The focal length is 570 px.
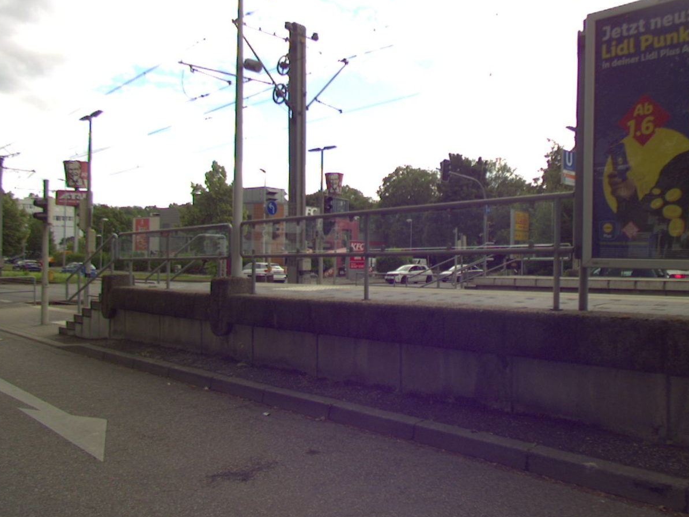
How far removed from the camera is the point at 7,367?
335 inches

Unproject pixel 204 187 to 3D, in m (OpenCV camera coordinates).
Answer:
(-11.51, -5.74, 49.15)

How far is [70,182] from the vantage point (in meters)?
83.1

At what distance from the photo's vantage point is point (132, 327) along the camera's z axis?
9.39 meters

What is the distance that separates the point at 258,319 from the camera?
22.2ft

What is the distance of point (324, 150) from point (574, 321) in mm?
16665

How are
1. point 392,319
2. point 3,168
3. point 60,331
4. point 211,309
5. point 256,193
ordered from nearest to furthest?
point 392,319
point 211,309
point 60,331
point 3,168
point 256,193

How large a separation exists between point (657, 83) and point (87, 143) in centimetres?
1541

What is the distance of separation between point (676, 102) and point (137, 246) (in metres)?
79.8

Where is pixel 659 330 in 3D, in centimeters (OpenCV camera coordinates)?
(205, 46, 358)

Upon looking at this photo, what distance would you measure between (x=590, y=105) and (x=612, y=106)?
223 millimetres

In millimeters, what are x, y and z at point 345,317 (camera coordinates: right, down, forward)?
(21, 565, 5725)

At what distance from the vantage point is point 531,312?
4.21 m

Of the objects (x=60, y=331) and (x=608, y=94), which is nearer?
(x=608, y=94)

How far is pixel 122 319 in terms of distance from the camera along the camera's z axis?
9642 millimetres

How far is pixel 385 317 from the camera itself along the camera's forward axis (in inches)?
208

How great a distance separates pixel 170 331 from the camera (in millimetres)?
8447

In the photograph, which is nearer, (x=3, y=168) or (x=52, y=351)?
(x=52, y=351)

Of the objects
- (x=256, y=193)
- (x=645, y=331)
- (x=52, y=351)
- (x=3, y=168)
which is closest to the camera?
(x=645, y=331)

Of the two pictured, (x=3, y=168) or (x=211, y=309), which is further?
(x=3, y=168)

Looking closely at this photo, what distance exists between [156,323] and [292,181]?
7438 millimetres

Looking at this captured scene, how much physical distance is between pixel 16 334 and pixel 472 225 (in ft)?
179

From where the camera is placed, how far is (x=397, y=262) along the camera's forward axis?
4811 centimetres
